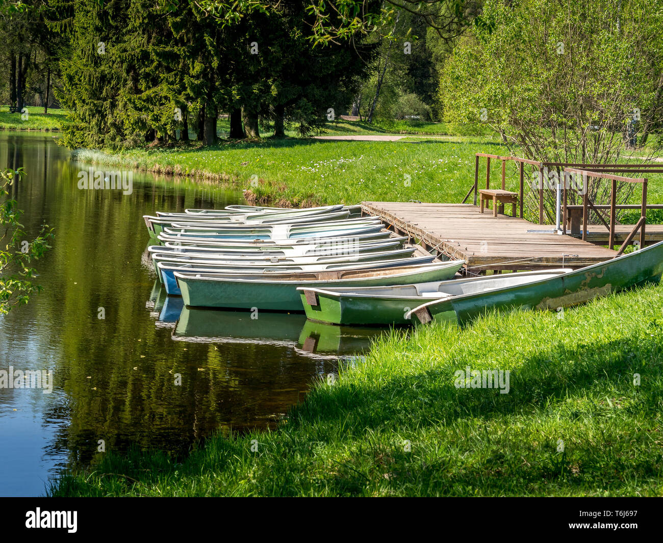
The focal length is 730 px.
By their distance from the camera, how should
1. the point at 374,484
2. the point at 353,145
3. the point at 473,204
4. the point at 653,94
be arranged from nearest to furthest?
the point at 374,484 < the point at 653,94 < the point at 473,204 < the point at 353,145

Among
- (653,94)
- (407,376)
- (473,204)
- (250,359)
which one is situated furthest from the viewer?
(473,204)

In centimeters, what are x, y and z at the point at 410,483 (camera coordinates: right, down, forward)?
(53, 142, 484)

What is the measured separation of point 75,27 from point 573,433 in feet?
152

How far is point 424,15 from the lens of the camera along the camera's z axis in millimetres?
5988

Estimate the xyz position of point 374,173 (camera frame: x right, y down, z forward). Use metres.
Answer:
(1.50, -3.43, 25.28)

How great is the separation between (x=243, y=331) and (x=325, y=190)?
1326cm

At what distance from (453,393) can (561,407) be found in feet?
3.69

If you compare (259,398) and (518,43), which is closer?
(259,398)

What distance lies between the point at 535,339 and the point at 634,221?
931 cm

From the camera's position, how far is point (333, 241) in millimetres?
15133

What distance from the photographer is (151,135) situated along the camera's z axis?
45438 millimetres

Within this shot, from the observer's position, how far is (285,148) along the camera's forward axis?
36.5 meters

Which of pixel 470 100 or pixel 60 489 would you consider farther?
pixel 470 100

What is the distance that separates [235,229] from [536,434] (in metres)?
12.3

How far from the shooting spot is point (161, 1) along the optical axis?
24.7ft

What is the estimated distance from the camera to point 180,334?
36.8 ft

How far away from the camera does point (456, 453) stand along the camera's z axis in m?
5.20

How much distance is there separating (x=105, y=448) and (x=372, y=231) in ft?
33.0

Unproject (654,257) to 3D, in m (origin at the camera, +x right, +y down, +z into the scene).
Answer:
(4.80, -0.20, 10.80)

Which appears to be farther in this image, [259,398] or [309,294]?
[309,294]

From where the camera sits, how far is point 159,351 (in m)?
10.2

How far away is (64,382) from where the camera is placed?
880cm
